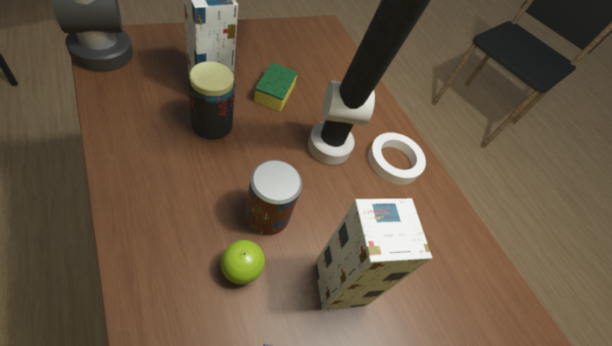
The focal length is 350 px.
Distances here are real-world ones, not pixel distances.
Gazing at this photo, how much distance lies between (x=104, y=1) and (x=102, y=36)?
2.77 inches

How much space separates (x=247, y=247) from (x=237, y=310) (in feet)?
0.295

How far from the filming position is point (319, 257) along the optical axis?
1.747ft

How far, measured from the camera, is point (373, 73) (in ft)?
1.605

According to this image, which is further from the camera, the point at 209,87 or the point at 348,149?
the point at 348,149

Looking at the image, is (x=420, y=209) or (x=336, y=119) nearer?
(x=336, y=119)

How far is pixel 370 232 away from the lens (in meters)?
0.377

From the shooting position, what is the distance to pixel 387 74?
2.216 metres

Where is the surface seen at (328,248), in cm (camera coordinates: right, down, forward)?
(3.1, 10.6, 49.2)

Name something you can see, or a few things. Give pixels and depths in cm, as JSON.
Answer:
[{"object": "sponge", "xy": [275, 86], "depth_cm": 70.9}, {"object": "jar", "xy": [211, 99], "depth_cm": 56.2}, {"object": "box", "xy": [370, 252], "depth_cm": 36.3}]

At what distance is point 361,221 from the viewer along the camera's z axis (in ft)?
1.255

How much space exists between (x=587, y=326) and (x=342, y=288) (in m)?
1.662

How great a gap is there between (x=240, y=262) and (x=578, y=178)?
229.5cm

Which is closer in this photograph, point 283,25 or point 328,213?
point 328,213

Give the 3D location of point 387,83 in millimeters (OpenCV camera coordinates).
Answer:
(504, -548, 2164)

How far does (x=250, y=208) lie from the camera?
0.525 metres

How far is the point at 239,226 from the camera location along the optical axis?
0.564 meters

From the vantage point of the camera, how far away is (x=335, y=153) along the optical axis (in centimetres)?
64.9
